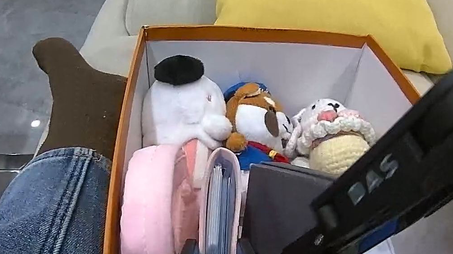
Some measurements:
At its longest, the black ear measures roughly 4 cm.
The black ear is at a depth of 24 cm.
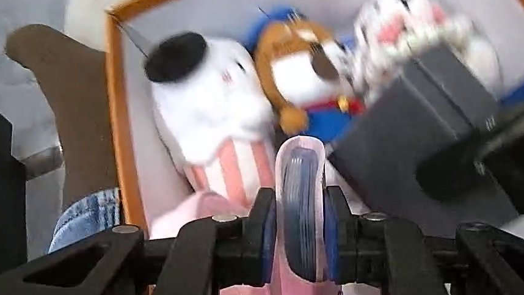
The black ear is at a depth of 24 cm.
